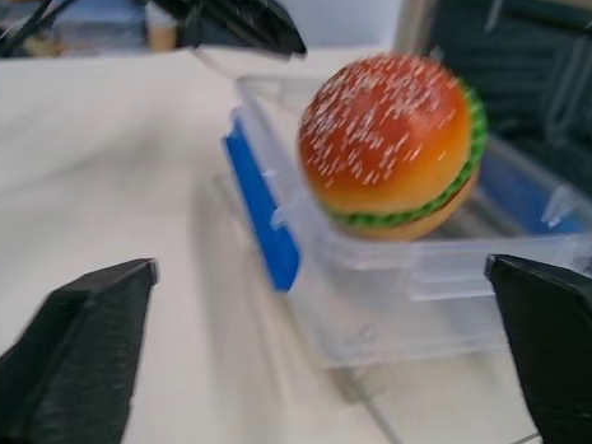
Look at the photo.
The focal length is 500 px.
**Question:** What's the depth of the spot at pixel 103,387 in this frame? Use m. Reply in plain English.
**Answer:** 0.072 m or so.

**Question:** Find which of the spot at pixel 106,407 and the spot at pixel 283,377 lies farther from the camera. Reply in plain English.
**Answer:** The spot at pixel 283,377 is further away.

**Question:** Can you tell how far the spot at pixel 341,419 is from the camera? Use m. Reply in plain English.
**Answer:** Looks like 0.228 m.

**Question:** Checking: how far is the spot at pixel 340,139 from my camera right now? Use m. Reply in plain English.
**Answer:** Maybe 0.226 m.

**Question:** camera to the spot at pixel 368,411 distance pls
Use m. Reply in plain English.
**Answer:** Approximately 0.232 m.

